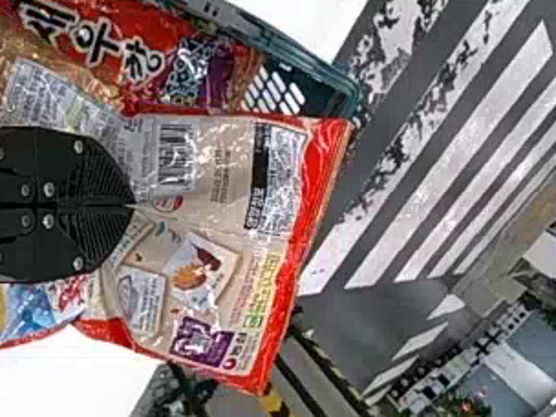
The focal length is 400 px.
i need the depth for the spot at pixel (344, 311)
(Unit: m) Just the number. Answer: 3.62
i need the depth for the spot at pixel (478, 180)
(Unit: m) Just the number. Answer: 3.67
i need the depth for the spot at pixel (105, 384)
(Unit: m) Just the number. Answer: 0.62
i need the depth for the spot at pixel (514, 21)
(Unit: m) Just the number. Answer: 2.32
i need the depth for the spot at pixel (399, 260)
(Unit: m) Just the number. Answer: 3.69
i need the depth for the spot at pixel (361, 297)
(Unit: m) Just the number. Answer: 3.65
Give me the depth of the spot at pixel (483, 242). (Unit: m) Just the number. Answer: 5.39
